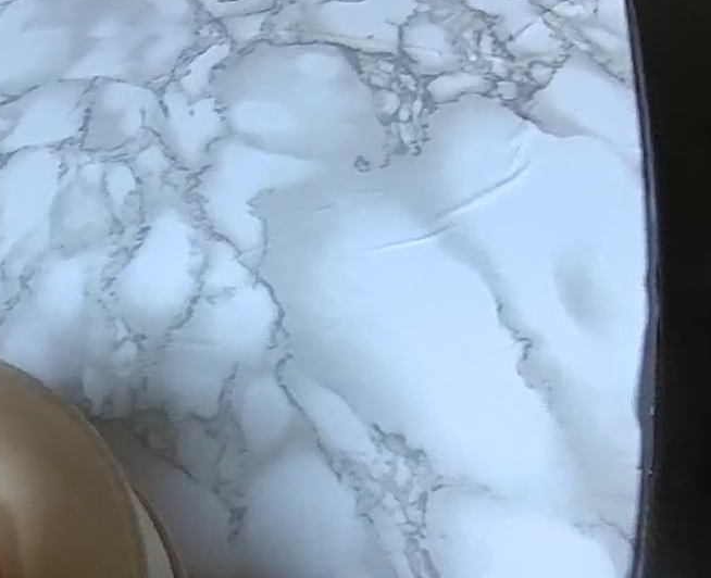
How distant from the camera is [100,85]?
327 mm

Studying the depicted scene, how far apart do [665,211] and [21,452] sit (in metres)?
0.234

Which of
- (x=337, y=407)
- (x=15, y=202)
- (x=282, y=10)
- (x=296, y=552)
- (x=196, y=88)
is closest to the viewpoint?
(x=296, y=552)

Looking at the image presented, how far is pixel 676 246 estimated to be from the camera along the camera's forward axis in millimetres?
273

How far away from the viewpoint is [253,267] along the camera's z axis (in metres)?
0.271

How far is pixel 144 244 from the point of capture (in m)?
0.277

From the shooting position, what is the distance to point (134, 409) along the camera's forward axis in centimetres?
24.1

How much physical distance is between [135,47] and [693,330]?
253 millimetres

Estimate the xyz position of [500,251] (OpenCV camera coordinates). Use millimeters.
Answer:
(50, -14, 276)

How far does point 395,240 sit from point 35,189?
13.8 cm

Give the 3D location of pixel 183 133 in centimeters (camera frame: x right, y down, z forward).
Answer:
(-6.5, -6.2, 30.9)

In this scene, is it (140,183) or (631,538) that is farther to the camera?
(140,183)

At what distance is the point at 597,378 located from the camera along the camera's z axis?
0.249 meters

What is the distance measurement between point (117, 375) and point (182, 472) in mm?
40

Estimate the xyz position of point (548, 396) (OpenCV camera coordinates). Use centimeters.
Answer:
(6.0, 3.1, 24.6)

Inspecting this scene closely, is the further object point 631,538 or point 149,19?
point 149,19

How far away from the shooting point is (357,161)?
0.299 meters

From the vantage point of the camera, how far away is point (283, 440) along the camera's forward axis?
0.235m

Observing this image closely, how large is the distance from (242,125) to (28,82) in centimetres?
10.4

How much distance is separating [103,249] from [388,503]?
0.134 m

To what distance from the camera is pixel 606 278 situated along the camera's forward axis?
0.890 ft

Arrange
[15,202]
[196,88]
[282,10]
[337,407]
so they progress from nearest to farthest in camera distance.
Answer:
[337,407] < [15,202] < [196,88] < [282,10]
